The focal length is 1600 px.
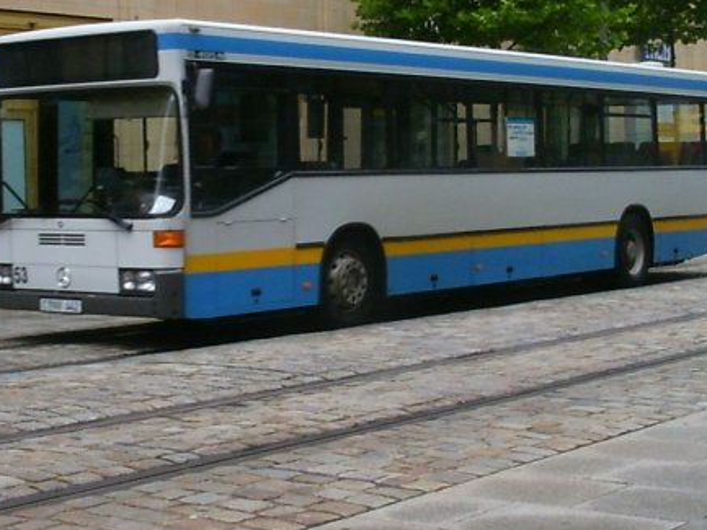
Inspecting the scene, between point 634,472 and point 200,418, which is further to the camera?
point 200,418

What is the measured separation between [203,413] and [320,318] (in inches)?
208

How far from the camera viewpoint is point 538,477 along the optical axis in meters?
7.83

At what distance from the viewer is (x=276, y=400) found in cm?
1069

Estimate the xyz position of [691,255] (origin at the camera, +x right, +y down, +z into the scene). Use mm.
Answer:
(4694, -137, 22211)

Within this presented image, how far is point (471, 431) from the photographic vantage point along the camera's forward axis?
931cm

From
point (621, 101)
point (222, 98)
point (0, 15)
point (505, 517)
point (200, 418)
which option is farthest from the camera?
point (0, 15)

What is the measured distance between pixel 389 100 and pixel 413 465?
8.40m

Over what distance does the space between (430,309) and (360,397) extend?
25.4ft

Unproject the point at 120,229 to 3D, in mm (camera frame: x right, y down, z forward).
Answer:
(-1990, -306, 13601)

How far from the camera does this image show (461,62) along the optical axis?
17.2 meters

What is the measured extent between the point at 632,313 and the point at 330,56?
13.9ft

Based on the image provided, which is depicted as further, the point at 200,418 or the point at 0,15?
the point at 0,15

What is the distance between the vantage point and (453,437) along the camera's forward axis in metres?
9.09

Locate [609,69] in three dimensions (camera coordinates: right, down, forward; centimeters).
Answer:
(322, -246, 1993)

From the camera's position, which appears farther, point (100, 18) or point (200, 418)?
point (100, 18)

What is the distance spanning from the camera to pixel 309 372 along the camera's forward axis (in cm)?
1206

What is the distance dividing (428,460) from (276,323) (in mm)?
8433

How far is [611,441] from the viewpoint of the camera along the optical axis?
885cm

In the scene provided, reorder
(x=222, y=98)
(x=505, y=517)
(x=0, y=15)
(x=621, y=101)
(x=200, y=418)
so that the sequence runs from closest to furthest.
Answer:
(x=505, y=517) < (x=200, y=418) < (x=222, y=98) < (x=621, y=101) < (x=0, y=15)

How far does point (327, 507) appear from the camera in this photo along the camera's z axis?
722cm

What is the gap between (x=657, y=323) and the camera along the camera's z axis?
51.1 feet

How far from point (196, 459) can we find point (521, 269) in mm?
10360
